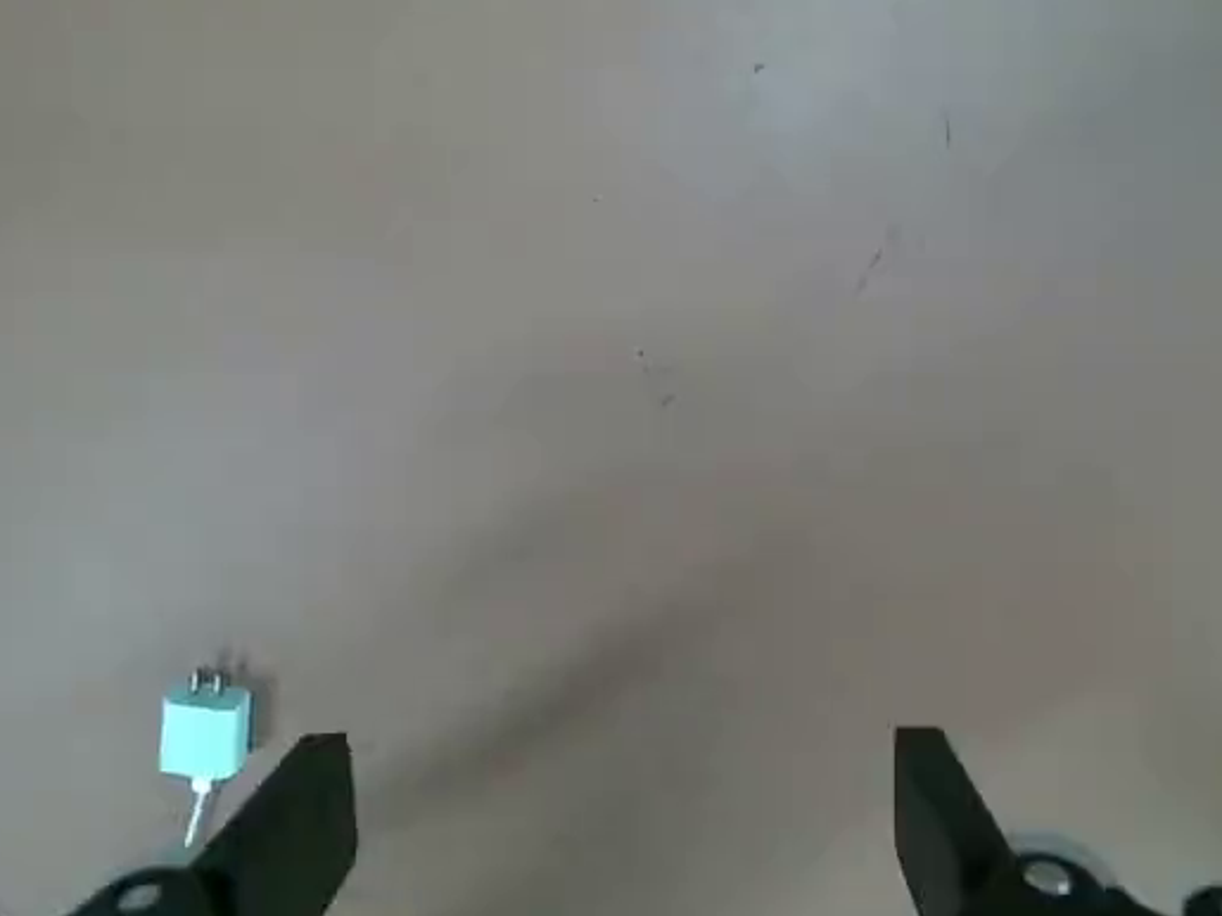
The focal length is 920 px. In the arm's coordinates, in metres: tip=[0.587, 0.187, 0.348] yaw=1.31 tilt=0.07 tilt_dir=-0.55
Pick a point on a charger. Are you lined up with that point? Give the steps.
Charger: pixel (202, 734)
Spot straight below the gripper: (680, 401)
Error right in the image ≈ -0.262 m
Error up in the image ≈ -0.181 m
Image right, in the arm's axes = (cos(yaw), sin(yaw)) = (cos(1.31), sin(1.31)) = (0.258, 0.966)
Image up, in the arm's axes = (-sin(yaw), cos(yaw)) = (-0.966, 0.258)
Move = error right × image right + error up × image up = -0.262 × (0.258, 0.966) + (-0.181) × (-0.966, 0.258) = (0.107, -0.300) m
New position = tip + move = (0.587, 0.187) + (0.107, -0.300) = (0.694, -0.113) m
Length of the move = √(0.107² + (-0.300)²) = 0.319 m
Lined up (within 0.02 m)? 0.319 ≥ 0.02, so no
